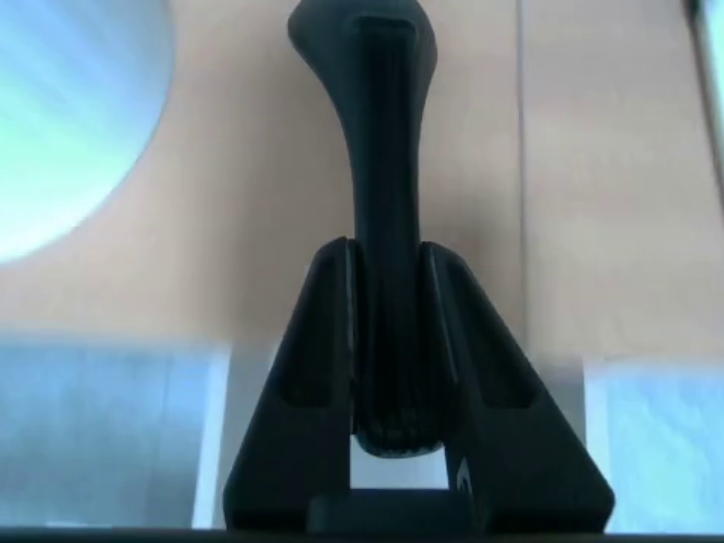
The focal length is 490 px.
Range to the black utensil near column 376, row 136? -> 13.1 cm
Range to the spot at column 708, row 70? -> 22.0 cm
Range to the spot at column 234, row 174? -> 22.9 cm
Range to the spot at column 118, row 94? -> 20.1 cm
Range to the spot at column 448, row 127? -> 23.0 cm
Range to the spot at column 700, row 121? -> 22.1 cm
